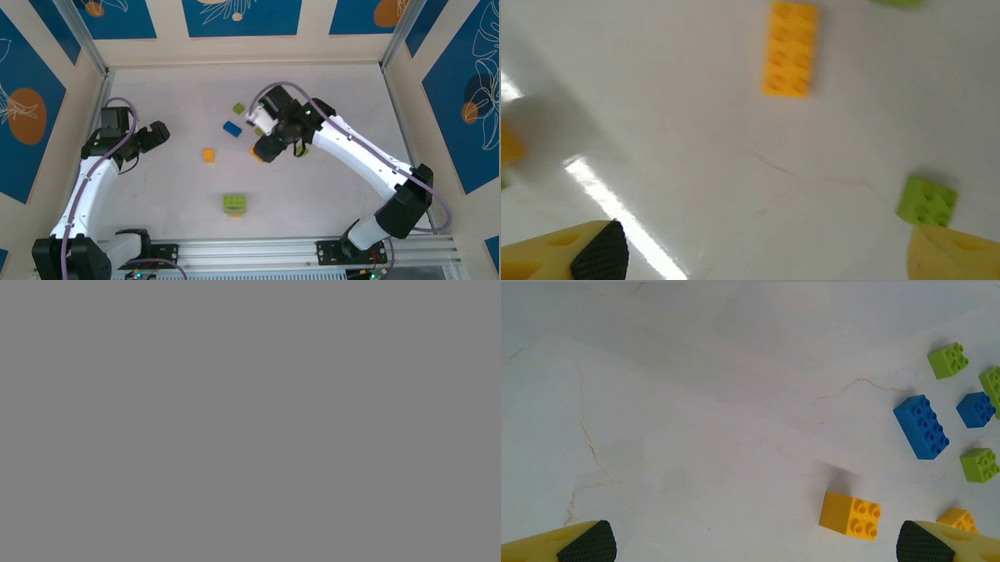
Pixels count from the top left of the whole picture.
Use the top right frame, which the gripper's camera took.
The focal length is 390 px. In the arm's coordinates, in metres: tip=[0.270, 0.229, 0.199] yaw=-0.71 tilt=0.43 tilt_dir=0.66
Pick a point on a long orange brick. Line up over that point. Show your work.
Long orange brick: at (790, 48)
Going straight down, the gripper lands at: (740, 135)
Error right in the picture ≈ 0.032 m
Error up in the picture ≈ 0.061 m
Picture right, in the arm's axes = (cos(yaw), sin(yaw)) = (cos(-0.71), sin(-0.71)) = (0.758, -0.652)
Picture up, in the arm's axes = (-sin(yaw), cos(yaw)) = (0.652, 0.758)
Move = error right · picture right + error up · picture up = 0.032 · (0.758, -0.652) + 0.061 · (0.652, 0.758) = (0.064, 0.025) m
Target = tip + move = (0.270, 0.229) + (0.064, 0.025) = (0.334, 0.254) m
Distance to move = √(0.064² + 0.025²) = 0.069 m
Lined up to begin with (within 0.02 m)? 0.069 ≥ 0.02, so no
